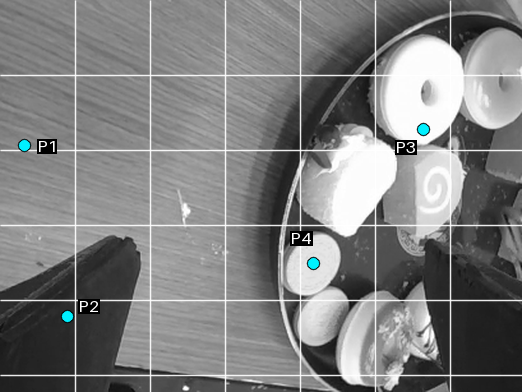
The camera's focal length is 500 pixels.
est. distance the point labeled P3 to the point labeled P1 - 228 millimetres.
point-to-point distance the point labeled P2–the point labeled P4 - 238 millimetres.
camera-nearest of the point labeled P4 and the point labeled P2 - The point labeled P2.
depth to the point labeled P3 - 316 millimetres.
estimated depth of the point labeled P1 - 240 millimetres.
